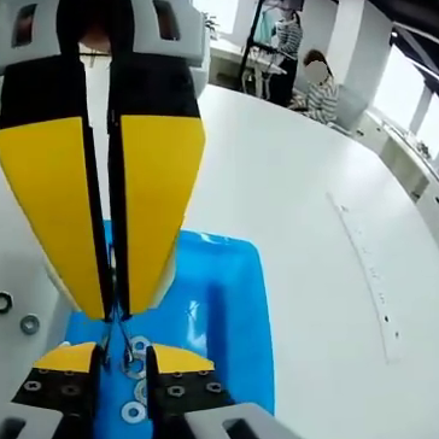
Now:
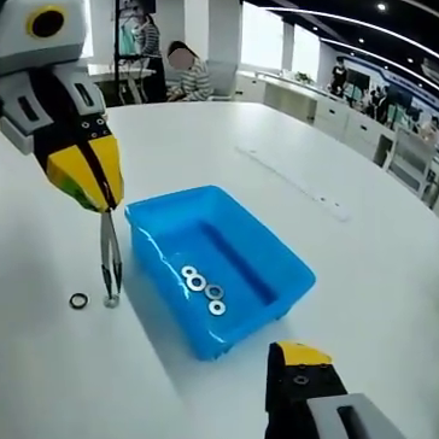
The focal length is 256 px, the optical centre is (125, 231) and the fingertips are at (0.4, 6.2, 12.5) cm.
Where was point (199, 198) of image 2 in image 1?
[230, 254]
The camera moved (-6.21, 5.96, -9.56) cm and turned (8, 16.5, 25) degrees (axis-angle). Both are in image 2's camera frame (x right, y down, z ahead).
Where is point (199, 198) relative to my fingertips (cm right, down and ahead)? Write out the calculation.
In image 1: (230, 254)
Lens distortion: small
With the camera's turn undone = (230, 254) rotated by (-8, -16.5, -25) degrees = (161, 258)
Shift in y = 258 - 198 = 60 px
Pixels from centre = 258 - 231 = 27 px
Depth = (focal length * move down - pixels from centre * move ahead) / shift = (256 * 5.96 - 27 * (-9.56)) / 60 = (1525.76 - (-258.12)) / 60 = 1783.88 / 60 = 29.7 cm
Right of the camera ≈ 8.9 cm
Down from the camera ≈ -4.0 cm
Offset = (right, down, depth) - fingertips = (8.9, -4.0, 29.7) - (0.4, 6.2, 12.5) = (8.5, -10.2, 17.2) cm
Between the fingers? no
